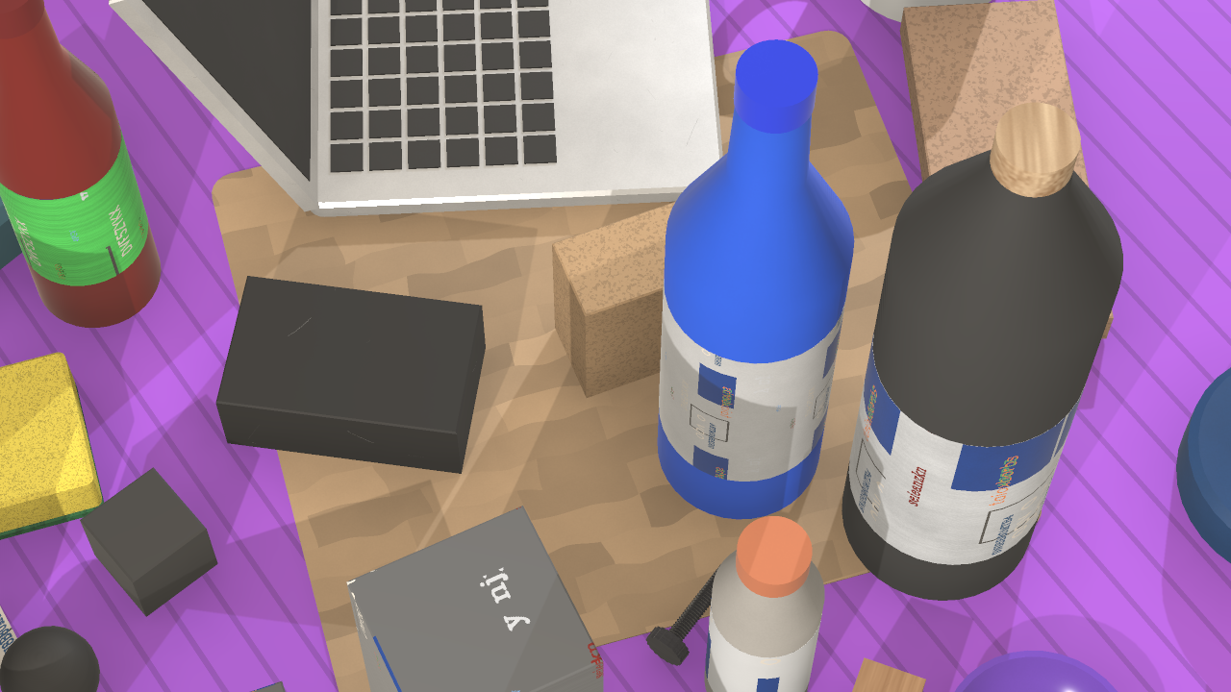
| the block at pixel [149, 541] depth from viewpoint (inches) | 43.9 |
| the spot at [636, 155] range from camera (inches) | 49.1 |
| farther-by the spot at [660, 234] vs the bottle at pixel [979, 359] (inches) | 7.7 |
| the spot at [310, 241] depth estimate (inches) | 48.7 |
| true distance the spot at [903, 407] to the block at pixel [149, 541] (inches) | 13.5 |
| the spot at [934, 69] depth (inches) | 49.6 |
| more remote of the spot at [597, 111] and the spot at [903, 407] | spot at [597, 111] |
